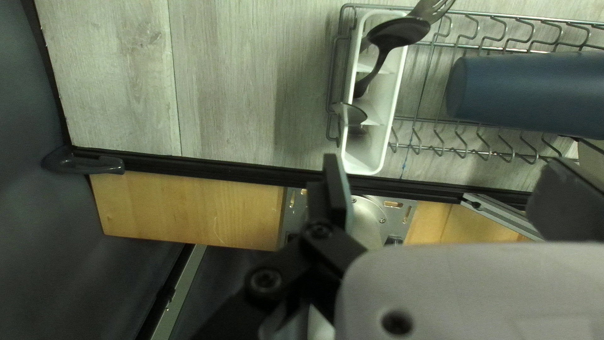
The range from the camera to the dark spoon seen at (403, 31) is 0.264 metres.
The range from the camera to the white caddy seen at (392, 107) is 0.356 metres.
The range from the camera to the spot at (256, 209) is 0.515 metres.
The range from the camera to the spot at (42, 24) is 0.404 metres.
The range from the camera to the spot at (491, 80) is 0.323 metres.
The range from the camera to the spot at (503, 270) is 0.074 metres.
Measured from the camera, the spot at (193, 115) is 0.446 metres away.
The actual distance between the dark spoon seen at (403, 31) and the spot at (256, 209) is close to 0.335 metres.
